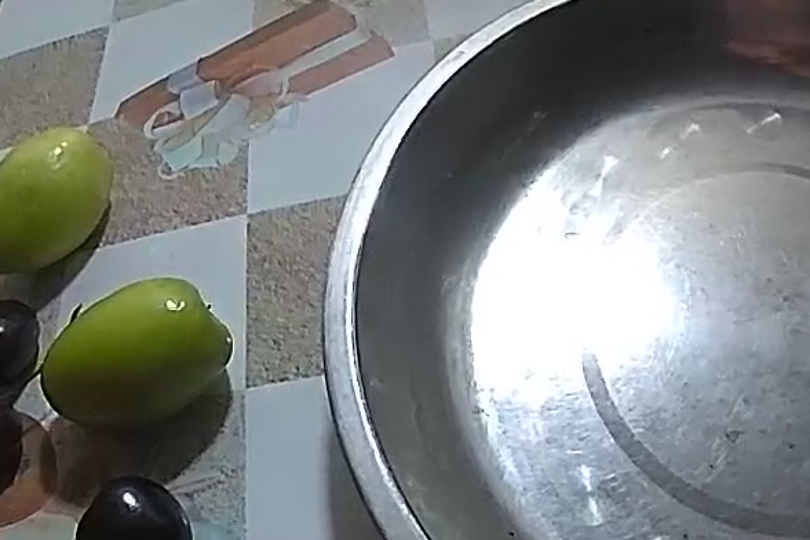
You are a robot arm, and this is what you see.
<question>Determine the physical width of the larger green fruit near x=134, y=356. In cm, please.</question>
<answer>about 3.6 cm</answer>
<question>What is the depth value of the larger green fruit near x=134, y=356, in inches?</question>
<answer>about 8.3 in</answer>
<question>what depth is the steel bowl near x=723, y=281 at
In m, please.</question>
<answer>about 0.224 m</answer>
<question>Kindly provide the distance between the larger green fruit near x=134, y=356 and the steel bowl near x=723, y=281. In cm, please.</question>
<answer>about 16.1 cm</answer>
